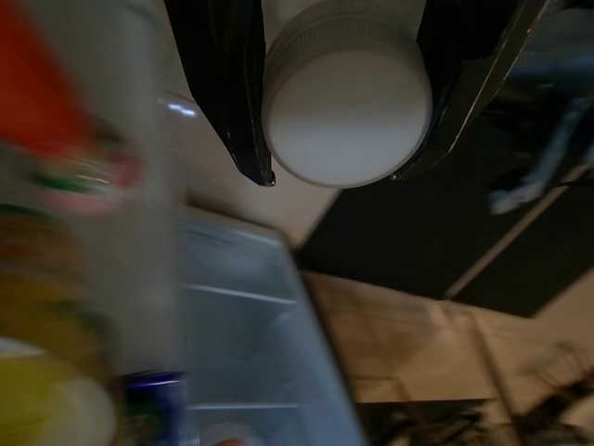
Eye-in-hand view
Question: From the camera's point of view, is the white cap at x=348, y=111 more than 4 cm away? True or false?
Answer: True

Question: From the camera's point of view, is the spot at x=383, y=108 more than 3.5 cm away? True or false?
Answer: True

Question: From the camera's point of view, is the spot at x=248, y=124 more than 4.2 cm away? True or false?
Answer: True

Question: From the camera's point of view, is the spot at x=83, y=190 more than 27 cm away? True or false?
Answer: False

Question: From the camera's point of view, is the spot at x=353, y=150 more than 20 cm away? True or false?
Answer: False

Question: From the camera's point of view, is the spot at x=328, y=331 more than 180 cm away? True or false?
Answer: False

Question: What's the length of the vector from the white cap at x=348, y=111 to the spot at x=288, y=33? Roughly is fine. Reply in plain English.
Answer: Taking depth into account, the white cap at x=348, y=111 and the spot at x=288, y=33 are 2 cm apart.

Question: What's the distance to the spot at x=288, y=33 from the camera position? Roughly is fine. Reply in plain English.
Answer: The photo places the spot at x=288, y=33 at a depth of 8 cm.

